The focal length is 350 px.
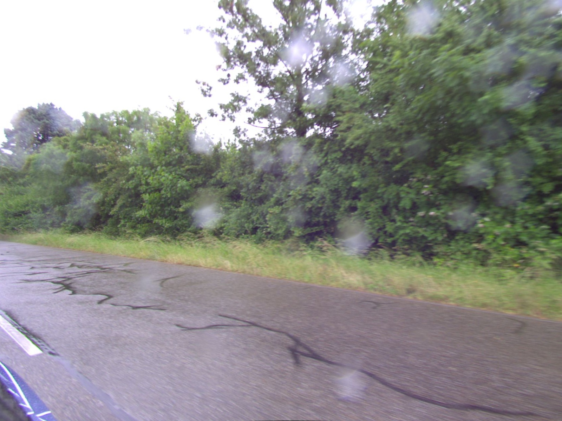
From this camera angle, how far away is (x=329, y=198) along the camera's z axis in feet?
31.4

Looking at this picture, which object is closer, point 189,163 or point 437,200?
point 437,200

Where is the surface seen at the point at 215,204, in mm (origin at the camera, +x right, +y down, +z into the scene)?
(-2661, -240, 14434)

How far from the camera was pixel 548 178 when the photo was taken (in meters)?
6.66

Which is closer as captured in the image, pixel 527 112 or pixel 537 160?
pixel 527 112

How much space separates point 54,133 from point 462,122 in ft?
129

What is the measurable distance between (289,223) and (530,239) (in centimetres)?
623

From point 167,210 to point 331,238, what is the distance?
8.24 m

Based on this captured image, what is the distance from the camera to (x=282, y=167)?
13.0 meters

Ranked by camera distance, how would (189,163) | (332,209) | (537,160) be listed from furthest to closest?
(189,163), (332,209), (537,160)

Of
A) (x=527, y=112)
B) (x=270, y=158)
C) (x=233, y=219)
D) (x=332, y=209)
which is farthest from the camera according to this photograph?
(x=233, y=219)

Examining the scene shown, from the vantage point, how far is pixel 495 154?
6714 mm

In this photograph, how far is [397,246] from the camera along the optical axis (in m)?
9.50

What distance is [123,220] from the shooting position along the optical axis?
17.5 meters

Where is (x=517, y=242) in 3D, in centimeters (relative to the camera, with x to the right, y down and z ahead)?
(467, 62, 678)

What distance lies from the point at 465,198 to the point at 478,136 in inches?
60.2

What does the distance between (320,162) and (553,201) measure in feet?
18.6

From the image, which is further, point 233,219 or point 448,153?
point 233,219

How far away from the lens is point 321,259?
8673 mm

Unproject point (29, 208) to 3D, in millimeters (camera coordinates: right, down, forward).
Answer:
(-15503, -92, 22187)

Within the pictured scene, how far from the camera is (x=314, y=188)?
1027 cm

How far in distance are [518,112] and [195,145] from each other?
465 inches

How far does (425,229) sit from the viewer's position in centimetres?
821
